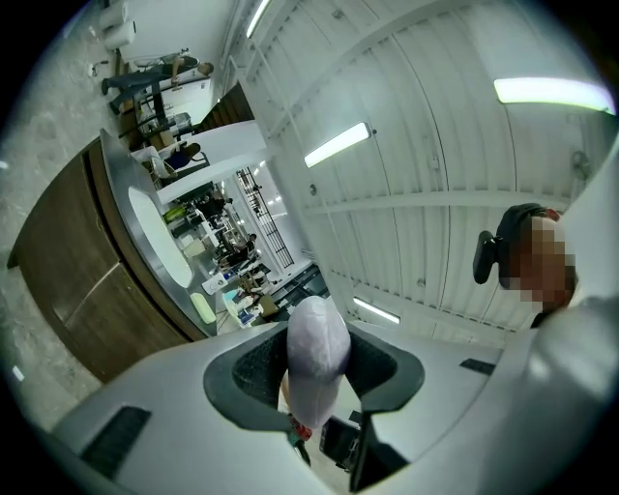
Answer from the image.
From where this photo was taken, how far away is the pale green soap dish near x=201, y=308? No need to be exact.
~0.4 metres

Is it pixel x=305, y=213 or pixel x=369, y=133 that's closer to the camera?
Pixel x=369, y=133

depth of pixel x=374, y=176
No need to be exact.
~1.8 metres

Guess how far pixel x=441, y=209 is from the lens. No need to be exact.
~1.3 metres

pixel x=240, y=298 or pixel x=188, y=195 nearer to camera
Pixel x=240, y=298

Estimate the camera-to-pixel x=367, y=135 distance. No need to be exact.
~1.3 metres

